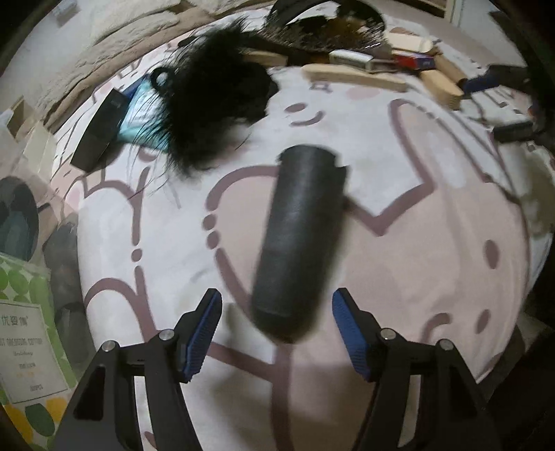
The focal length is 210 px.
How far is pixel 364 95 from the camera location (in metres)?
0.18

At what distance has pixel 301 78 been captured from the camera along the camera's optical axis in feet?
0.68

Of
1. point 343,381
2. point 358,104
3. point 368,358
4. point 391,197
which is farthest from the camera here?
point 358,104

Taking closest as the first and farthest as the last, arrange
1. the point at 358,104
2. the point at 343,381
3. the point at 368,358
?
the point at 368,358
the point at 343,381
the point at 358,104

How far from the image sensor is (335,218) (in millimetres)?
118

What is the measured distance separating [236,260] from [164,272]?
6.2 cm

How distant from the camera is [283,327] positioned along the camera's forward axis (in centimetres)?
10.3

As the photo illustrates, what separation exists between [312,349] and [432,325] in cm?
8.2

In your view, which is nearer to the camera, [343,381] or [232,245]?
[343,381]

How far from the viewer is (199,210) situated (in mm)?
164

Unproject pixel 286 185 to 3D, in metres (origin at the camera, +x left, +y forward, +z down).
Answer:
(-0.006, 0.118, -0.030)

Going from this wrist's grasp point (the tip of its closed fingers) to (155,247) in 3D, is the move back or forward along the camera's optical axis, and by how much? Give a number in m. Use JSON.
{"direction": "forward", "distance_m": 0.030}

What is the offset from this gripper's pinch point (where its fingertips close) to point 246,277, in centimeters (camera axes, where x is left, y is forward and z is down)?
(1.9, 0.9, -0.9)

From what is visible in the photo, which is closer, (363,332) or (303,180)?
(363,332)

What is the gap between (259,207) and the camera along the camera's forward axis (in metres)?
0.16

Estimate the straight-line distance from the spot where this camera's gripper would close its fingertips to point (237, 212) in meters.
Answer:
0.07

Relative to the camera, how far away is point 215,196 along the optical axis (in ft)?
0.54

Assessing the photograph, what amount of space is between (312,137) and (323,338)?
0.517 feet

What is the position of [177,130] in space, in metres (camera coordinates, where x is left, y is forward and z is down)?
(0.088, 0.161, -0.096)

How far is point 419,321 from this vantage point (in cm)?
10.8

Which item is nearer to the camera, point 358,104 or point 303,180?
point 303,180

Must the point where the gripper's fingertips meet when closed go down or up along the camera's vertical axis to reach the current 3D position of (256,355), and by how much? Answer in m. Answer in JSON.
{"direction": "down", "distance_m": 0.039}

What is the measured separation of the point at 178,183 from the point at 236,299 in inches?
4.70

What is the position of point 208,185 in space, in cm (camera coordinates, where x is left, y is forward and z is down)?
(5.6, 17.1, -4.5)

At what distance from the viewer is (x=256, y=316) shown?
106 millimetres

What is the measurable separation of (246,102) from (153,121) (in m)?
0.11

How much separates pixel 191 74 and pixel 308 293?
8.47 inches
